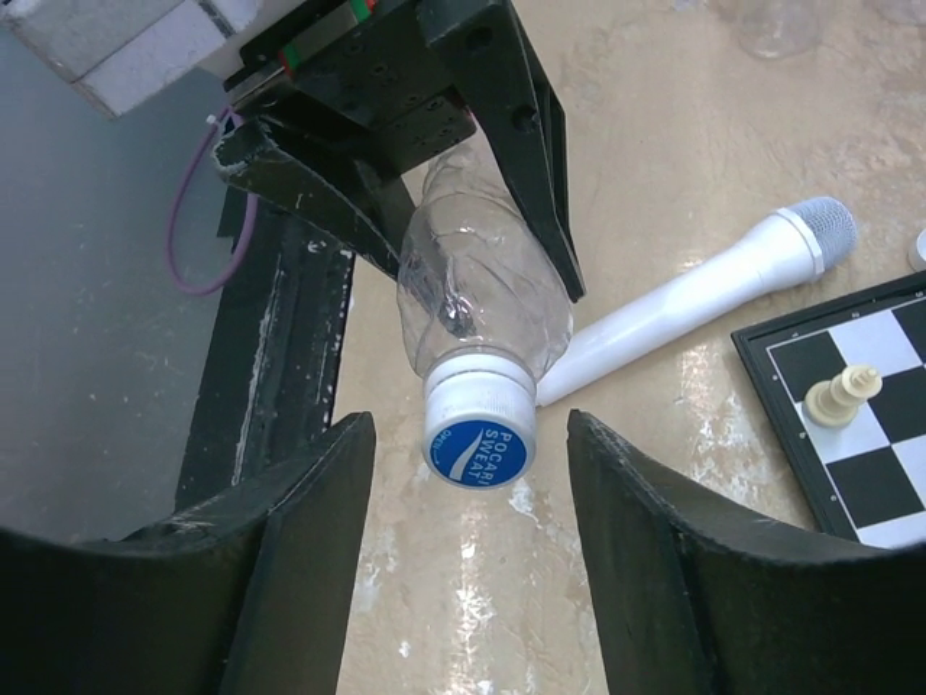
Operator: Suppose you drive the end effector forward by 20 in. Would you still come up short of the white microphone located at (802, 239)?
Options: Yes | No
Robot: No
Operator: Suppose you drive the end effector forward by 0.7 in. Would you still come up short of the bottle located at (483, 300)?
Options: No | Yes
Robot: Yes
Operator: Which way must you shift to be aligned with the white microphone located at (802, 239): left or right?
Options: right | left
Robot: right
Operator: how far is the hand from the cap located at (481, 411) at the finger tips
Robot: 12 mm.
